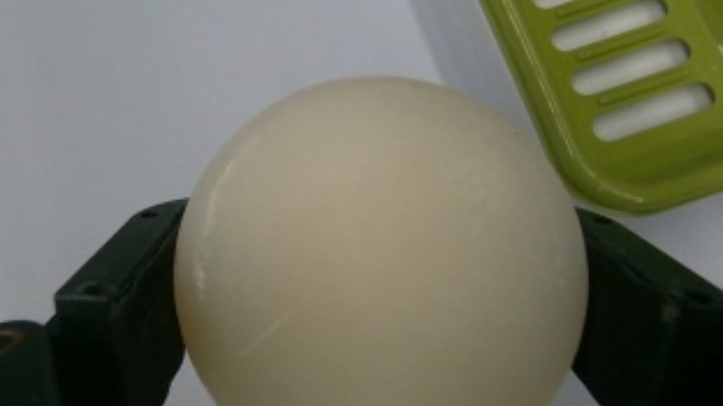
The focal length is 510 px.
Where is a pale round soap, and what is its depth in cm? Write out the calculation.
Position in the image: (381, 267)
Endpoints: (177, 273), (585, 273)
Apparent size = 585 − 177 = 408 px
True size ≈ 6.3 cm
Depth = focal length × true size / apparent size = 510 × 6.3 / 408 = 7.9 cm
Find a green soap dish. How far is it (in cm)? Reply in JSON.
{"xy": [647, 5], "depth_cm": 17.8}
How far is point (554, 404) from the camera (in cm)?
16.0
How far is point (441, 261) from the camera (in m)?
0.072
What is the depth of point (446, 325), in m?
0.071
